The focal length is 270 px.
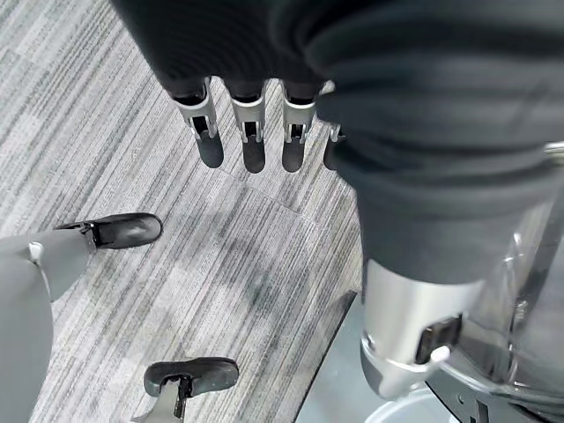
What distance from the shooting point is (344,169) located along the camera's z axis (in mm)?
63

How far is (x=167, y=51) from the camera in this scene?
0.071 m

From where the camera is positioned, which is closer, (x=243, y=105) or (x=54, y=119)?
(x=243, y=105)

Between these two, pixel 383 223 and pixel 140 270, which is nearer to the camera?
pixel 383 223

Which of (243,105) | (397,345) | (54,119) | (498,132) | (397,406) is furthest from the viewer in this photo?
(54,119)

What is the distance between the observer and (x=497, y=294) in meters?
0.260

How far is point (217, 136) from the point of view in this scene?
0.166 metres

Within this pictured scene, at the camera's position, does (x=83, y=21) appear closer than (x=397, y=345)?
No

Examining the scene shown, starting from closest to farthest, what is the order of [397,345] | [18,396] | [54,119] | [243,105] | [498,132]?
[498,132] < [397,345] < [243,105] < [18,396] < [54,119]

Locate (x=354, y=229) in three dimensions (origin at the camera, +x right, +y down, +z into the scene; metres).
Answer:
(0.157, 0.006, 0.660)

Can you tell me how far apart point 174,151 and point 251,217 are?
0.665 feet

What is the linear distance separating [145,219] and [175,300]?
0.172 m

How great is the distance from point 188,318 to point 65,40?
0.578 meters

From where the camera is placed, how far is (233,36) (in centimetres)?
6.4

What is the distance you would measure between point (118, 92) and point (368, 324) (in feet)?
2.082

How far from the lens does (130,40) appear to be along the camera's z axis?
534 mm

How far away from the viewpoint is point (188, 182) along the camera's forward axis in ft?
1.827

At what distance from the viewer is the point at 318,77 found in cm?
7.5

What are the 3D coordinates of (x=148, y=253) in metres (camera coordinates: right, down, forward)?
(-0.278, 0.052, 0.541)

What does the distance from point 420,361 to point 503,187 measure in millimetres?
49

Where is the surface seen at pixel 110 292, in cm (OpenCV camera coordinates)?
(-34.4, 12.5, 52.7)

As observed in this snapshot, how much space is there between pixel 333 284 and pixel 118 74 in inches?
24.36

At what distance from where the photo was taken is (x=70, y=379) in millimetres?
512
